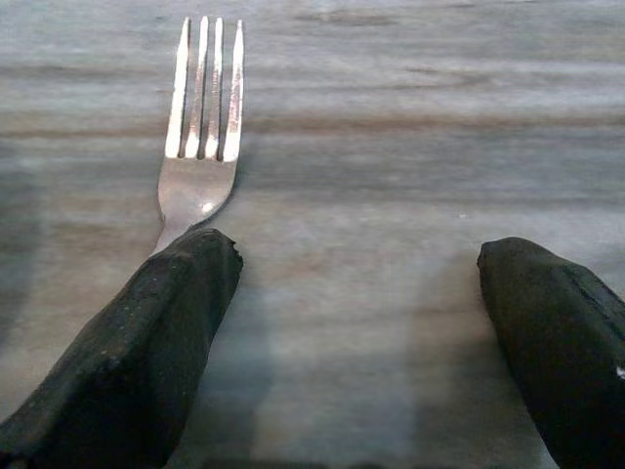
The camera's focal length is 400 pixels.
Please give distance of the fork @ (x=198, y=180) from the surface at (x=351, y=326). (Unit: m) Just the number.
=> 0.058
is the camera less than 0.09 meters away from the surface at (x=526, y=16)
Return a boolean.
=> False
Please estimate how far the surface at (x=166, y=206) lies from the surface at (x=29, y=187). (Unit: m) Just the number.
=> 0.039
Can you see whether the surface at (x=351, y=326) or the surface at (x=222, y=121) is farther from the camera?
=> surface at (x=222, y=121)
What's the 3D distance the surface at (x=494, y=208) to the surface at (x=115, y=111)? (Unit: m) Just the number.
=> 0.120
the depth at the surface at (x=166, y=206)? (Unit: m) Just the number.
=> 0.105
Kindly provide the distance between the surface at (x=526, y=16) and the surface at (x=222, y=121). (Unit: m) Just the number.
=> 0.143
Give the depth of the surface at (x=494, y=208) relative to the camera. (Unit: m) Just the number.
=> 0.110
